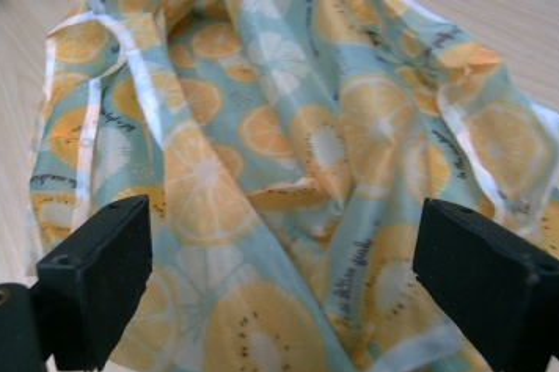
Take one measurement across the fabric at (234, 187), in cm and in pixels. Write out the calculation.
Real size ≈ 27.3 cm
Endpoints: (30, 187), (550, 187)
Apparent size = 550 - 30 = 520 px
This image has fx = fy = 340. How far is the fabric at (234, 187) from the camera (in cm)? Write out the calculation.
Distance = focal length × real size / apparent size = 340 × 27.3 / 520 = 17.9 cm
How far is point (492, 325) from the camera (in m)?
0.069
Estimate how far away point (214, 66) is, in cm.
26.0
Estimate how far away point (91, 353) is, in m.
0.065
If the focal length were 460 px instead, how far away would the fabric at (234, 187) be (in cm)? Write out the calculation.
Distance = focal length × real size / apparent size = 460 × 27.3 / 520 = 24.1 cm
